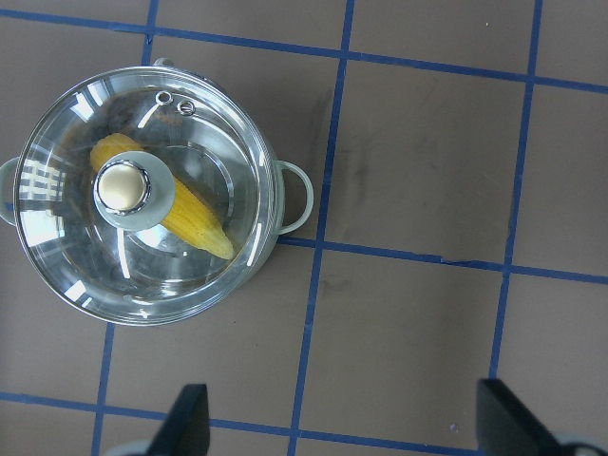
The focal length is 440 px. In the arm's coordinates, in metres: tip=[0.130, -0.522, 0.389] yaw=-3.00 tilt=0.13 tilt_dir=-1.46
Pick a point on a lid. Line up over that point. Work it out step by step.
Lid: pixel (144, 159)
Going straight down, the gripper lands at: (316, 286)
Error right in the image ≈ -0.147 m
Error up in the image ≈ 0.127 m
Image right, in the arm's axes = (cos(yaw), sin(yaw)) = (cos(-3.00), sin(-3.00)) = (-0.990, -0.141)
Image up, in the arm's axes = (-sin(yaw), cos(yaw)) = (0.141, -0.990)
Move = error right × image right + error up × image up = -0.147 × (-0.990, -0.141) + 0.127 × (0.141, -0.990) = (0.163, -0.105) m
Goal = tip + move = (0.130, -0.522) + (0.163, -0.105) = (0.293, -0.627) m
Distance to move = √(0.163² + (-0.105)²) = 0.194 m
Lined up before moving (within 0.02 m)? 0.194 ≥ 0.02, so no
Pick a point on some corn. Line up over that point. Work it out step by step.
Corn: pixel (191, 220)
Going straight down, the gripper lands at: (316, 286)
Error right in the image ≈ -0.130 m
Error up in the image ≈ 0.079 m
Image right, in the arm's axes = (cos(yaw), sin(yaw)) = (cos(-3.00), sin(-3.00)) = (-0.990, -0.141)
Image up, in the arm's axes = (-sin(yaw), cos(yaw)) = (0.141, -0.990)
Move = error right × image right + error up × image up = -0.130 × (-0.990, -0.141) + 0.079 × (0.141, -0.990) = (0.140, -0.060) m
Goal = tip + move = (0.130, -0.522) + (0.140, -0.060) = (0.270, -0.582) m
Distance to move = √(0.140² + (-0.060)²) = 0.152 m
Lined up before moving (within 0.02 m)? 0.152 ≥ 0.02, so no
